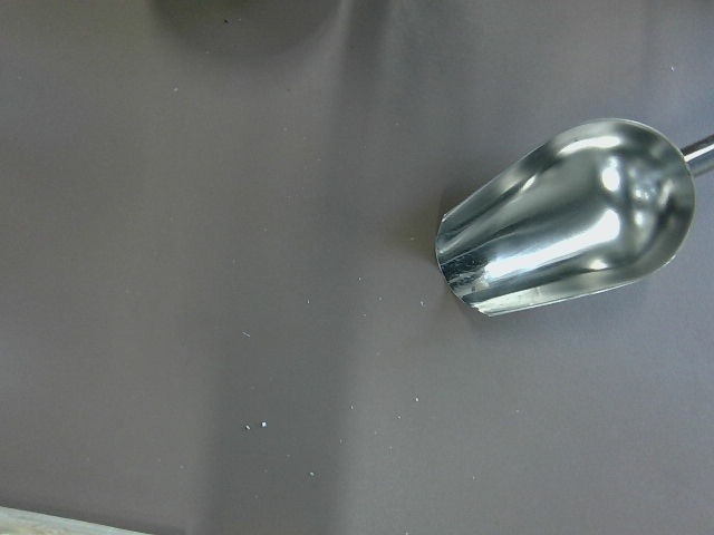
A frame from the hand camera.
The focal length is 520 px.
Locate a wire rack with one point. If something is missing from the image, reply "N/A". N/A
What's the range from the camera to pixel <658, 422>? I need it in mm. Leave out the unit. 329
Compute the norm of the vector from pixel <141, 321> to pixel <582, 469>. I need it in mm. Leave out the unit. 306
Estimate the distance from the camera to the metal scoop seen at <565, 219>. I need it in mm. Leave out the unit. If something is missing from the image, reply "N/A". 312
